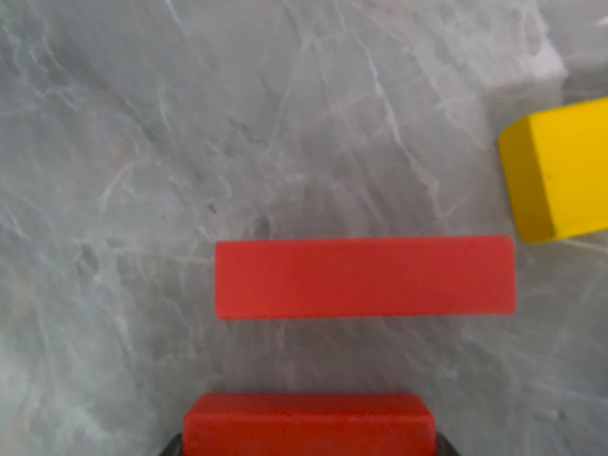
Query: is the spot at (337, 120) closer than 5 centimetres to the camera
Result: No
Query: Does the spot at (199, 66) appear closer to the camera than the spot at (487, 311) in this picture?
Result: No
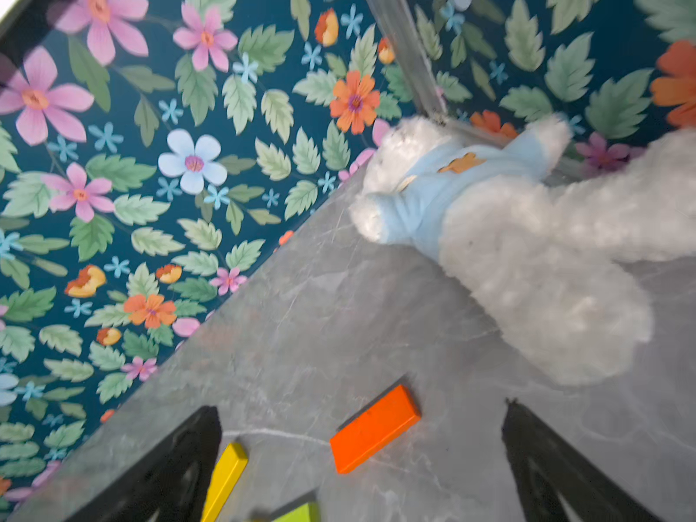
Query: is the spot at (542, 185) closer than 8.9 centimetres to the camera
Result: No
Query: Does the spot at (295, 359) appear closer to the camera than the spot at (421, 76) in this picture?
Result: Yes
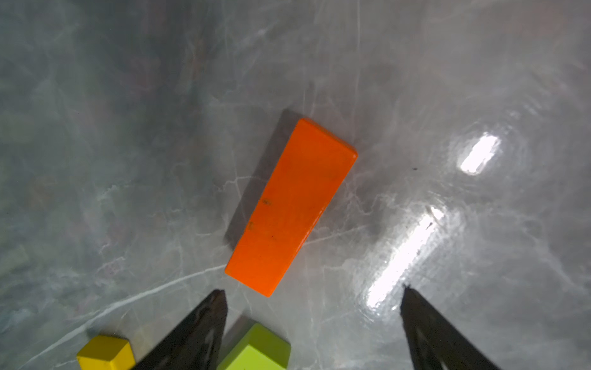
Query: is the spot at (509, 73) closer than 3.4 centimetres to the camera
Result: No
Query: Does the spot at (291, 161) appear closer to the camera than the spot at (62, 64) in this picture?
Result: Yes
